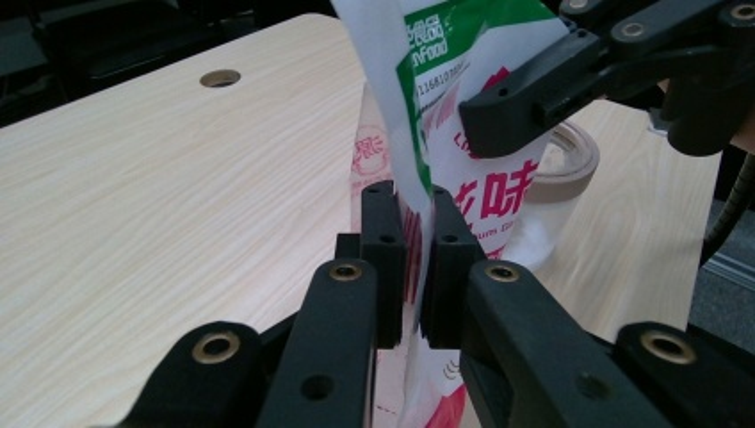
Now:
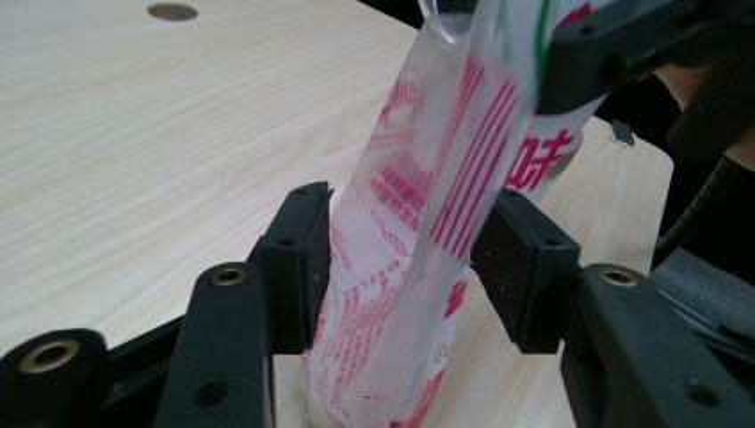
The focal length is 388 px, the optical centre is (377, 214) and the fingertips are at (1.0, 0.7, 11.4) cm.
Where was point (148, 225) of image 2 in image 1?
[229, 279]
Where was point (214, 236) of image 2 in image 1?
[282, 282]
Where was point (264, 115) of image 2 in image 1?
[309, 162]
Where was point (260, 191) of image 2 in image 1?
[315, 236]
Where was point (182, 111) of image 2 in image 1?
[241, 171]
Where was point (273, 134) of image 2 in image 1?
[319, 180]
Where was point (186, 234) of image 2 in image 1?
[259, 283]
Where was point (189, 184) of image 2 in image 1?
[256, 238]
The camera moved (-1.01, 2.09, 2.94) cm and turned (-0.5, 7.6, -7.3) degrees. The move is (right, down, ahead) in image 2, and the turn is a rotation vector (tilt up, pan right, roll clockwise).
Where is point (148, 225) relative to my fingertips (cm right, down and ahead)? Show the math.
Same point in image 1: (229, 279)
Lens distortion: small
With the camera's turn undone = (229, 279) rotated by (0.5, -7.6, 7.3) degrees = (159, 256)
Disparity in y = 256 − 225 = 31 px
Pixels from centre = 256 − 214 = 42 px
Depth = (focal length × move down − pixels from centre × move ahead) ÷ disparity = (388 × 2.09 − 42 × 2.94) ÷ 31 = (810.92 − 123.48) ÷ 31 = 687.44 ÷ 31 = 22.2 cm
Right of the camera = (x − centre x) × depth ÷ focal length = (148 − 377) × 22.2 ÷ 388 = -13.1 cm
Down from the camera = (y − centre y) × depth ÷ focal length = (225 − 214) × 22.2 ÷ 388 = 0.6 cm
From the fingertips = (right, down, depth) − fingertips = (-13.1, 0.6, 22.2) − (1.0, 0.7, 11.4) = (-14.1, -0.1, 10.8) cm
Is that point where the fingertips would close? no
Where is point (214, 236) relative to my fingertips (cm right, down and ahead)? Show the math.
Same point in image 1: (282, 282)
Lens distortion: small
With the camera's turn undone = (282, 282) rotated by (0.5, -7.6, 7.3) degrees = (217, 265)
Disparity in y = 265 − 236 = 29 px
Pixels from centre = 265 − 214 = 51 px
Depth = (focal length × move down − pixels from centre × move ahead) ÷ disparity = (388 × 2.09 − 51 × 2.94) ÷ 29 = (810.92 − 149.94) ÷ 29 = 660.98 ÷ 29 = 22.8 cm
Right of the camera = (x − centre x) × depth ÷ focal length = (214 − 377) × 22.8 ÷ 388 = -9.6 cm
Down from the camera = (y − centre y) × depth ÷ focal length = (236 − 214) × 22.8 ÷ 388 = 1.3 cm
From the fingertips = (right, down, depth) − fingertips = (-9.6, 1.3, 22.8) − (1.0, 0.7, 11.4) = (-10.6, 0.6, 11.4) cm
Is that point where the fingertips would close? no
